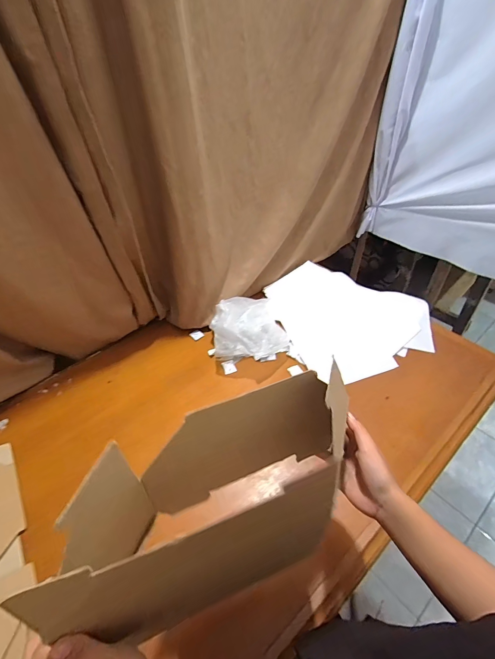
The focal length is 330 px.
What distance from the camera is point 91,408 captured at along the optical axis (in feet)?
2.586

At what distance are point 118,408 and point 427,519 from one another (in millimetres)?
669

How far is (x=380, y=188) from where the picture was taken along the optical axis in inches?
45.65

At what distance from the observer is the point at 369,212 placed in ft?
4.022

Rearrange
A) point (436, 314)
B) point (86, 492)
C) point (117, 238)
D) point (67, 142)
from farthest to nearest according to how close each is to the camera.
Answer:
point (436, 314) > point (117, 238) > point (67, 142) > point (86, 492)

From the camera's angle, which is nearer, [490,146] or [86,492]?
[86,492]

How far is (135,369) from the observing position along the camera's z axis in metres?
0.877

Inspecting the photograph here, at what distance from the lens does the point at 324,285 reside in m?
1.051

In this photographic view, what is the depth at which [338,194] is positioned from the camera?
1061 mm

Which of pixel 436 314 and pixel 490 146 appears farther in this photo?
pixel 436 314

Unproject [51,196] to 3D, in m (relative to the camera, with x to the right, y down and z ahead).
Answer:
(-0.357, -0.243, 0.594)

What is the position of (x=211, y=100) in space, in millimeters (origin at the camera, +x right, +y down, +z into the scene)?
(-73, -459, 653)

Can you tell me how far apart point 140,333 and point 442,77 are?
116.3 cm

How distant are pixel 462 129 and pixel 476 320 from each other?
1.084 metres

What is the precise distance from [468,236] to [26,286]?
1.298 metres

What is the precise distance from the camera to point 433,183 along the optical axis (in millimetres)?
1228

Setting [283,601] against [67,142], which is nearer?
[283,601]

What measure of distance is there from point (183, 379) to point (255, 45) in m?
0.756

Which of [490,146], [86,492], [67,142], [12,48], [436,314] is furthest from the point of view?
[436,314]

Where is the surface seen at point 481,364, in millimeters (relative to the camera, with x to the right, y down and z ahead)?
(554, 83, 773)

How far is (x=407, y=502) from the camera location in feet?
1.210

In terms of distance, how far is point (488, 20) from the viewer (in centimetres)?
79.2

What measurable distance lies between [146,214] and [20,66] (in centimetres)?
31.1
